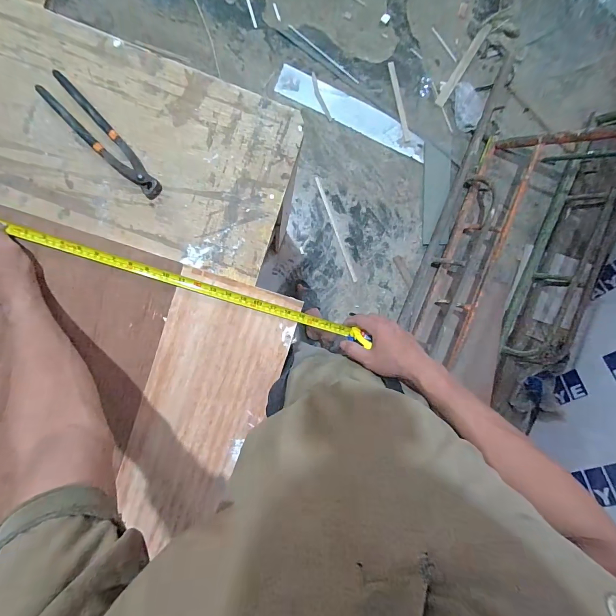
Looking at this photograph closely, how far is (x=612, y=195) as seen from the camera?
53.46 inches

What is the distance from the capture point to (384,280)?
1439mm

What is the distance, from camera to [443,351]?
1.307m

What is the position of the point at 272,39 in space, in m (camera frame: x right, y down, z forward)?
(-0.144, -1.100, 1.318)

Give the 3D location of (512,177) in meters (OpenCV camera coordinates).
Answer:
(0.946, -0.606, 1.492)

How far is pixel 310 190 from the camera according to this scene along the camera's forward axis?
4.470 ft

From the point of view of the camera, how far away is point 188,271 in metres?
0.520

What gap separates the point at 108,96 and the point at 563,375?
6.231ft

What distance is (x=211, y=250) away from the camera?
54.2cm

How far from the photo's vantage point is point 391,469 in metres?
0.258

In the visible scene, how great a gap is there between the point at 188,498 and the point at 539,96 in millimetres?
2172

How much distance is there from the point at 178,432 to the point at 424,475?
1.396ft

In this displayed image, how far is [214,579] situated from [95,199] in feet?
1.791

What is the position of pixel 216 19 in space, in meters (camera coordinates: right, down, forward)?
(-0.361, -1.140, 1.270)

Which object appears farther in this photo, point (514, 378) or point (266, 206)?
point (514, 378)

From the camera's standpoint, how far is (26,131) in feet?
1.607

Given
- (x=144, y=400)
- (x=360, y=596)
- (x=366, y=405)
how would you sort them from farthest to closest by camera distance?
1. (x=144, y=400)
2. (x=366, y=405)
3. (x=360, y=596)

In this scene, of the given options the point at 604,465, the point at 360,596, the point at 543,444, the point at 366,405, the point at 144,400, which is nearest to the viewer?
the point at 360,596

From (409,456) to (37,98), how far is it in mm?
699

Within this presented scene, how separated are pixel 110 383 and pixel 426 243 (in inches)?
51.58

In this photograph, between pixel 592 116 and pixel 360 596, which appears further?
pixel 592 116

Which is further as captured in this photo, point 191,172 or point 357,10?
point 357,10

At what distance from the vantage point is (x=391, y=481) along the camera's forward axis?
0.794 feet
